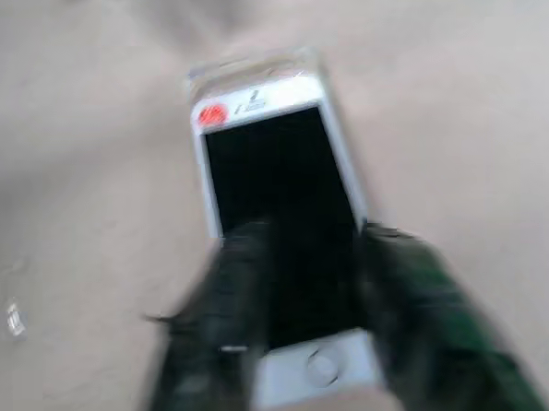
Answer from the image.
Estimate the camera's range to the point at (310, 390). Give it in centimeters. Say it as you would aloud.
Nine centimetres
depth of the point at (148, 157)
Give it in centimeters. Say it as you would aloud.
Fourteen centimetres
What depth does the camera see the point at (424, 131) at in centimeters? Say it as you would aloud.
Fourteen centimetres
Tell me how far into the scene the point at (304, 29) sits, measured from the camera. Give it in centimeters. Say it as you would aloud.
Fifteen centimetres
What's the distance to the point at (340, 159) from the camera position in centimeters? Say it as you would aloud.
Thirteen centimetres
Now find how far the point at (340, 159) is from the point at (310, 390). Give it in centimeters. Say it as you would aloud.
Eight centimetres
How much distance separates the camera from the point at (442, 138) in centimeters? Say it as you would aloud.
Thirteen centimetres
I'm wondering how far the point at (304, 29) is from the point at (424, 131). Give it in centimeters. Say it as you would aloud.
Seven centimetres
